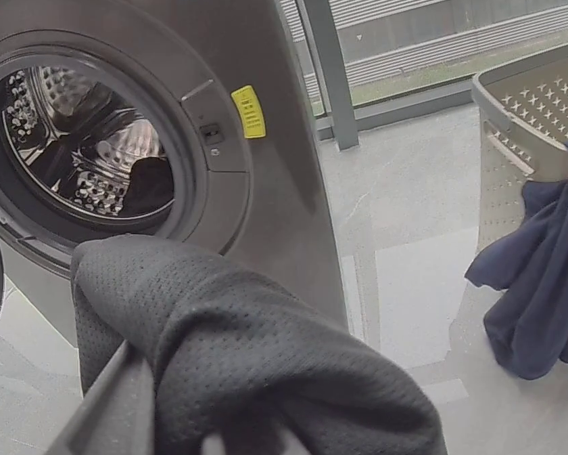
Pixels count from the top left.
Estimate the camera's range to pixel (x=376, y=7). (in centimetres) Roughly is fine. 95 centimetres
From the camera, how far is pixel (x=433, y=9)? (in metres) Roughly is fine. 0.96 metres
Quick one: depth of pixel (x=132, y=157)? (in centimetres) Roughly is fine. 68 centimetres
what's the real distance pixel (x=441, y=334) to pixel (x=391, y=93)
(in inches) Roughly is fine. 32 inches
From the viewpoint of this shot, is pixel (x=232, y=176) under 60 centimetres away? yes
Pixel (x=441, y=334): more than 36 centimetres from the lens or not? yes
